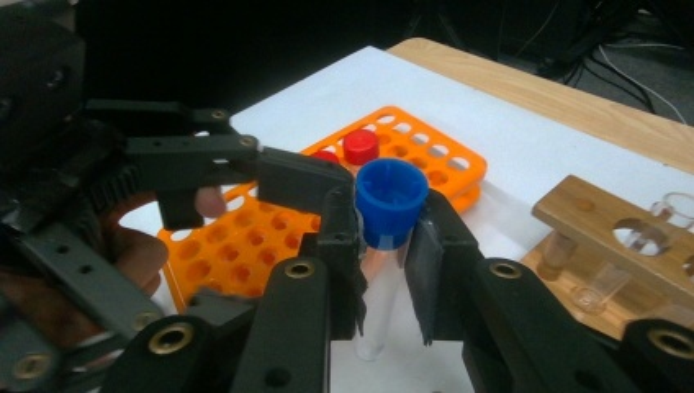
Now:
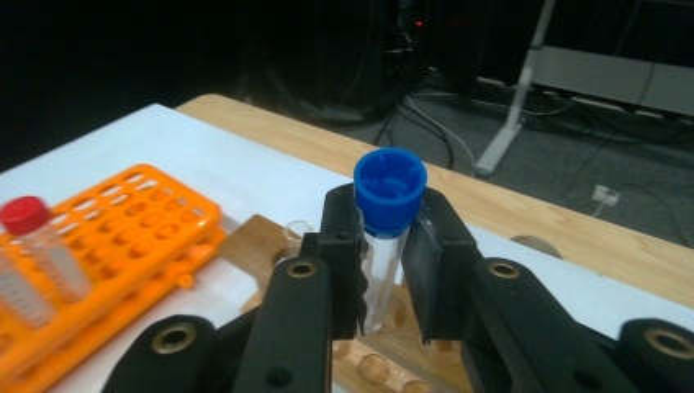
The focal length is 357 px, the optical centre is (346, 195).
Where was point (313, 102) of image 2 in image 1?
[483, 51]
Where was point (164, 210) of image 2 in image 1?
[427, 155]
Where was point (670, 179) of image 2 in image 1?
out of view
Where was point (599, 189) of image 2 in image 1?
out of view
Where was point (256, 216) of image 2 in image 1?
[572, 179]
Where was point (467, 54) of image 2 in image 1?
out of view
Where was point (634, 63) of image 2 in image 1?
out of view
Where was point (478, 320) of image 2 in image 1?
on the gripper
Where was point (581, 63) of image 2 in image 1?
out of view
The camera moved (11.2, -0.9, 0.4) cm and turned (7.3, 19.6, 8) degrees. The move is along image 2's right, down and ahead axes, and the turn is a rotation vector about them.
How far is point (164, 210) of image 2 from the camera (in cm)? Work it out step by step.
In image 1: (427, 155)
Lens distortion: small
With the camera's turn undone = (427, 155) rotated by (-7.3, -19.6, -8) degrees = (300, 199)
Parallax in x = 300 − 164 = 136 px
Pixels from centre = 300 − 346 = -46 px
Depth = (focal length × move right − pixels from centre × move ahead) ÷ parallax = (357 × 11.2 − (-46) × 0.4) ÷ 136 = (3998.4 − (-18.4)) ÷ 136 = 4016.8 ÷ 136 = 29.5 cm
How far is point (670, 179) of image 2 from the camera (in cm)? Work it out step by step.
In image 1: out of view, so can't triangulate
Estimated depth ≈ 137.3 cm
